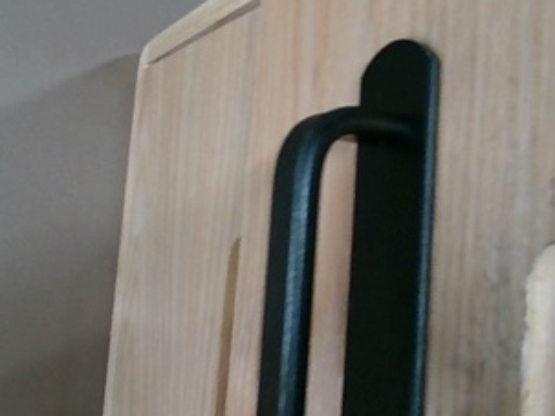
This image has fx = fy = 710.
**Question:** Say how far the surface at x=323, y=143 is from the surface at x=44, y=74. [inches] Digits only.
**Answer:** 9.9

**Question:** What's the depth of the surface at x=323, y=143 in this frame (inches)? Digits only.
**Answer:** 6.8

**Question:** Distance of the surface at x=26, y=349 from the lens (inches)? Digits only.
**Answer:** 14.4

